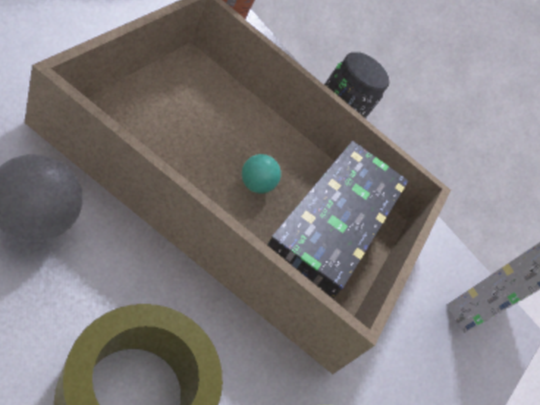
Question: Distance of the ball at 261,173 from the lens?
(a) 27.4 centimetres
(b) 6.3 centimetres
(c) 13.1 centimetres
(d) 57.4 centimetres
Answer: (d) 57.4 centimetres

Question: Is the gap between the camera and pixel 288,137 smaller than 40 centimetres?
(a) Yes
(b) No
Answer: (b) No

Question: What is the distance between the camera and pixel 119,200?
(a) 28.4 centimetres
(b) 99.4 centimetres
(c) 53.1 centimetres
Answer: (c) 53.1 centimetres

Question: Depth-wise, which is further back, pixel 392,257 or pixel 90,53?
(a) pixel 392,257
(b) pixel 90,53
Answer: (a) pixel 392,257

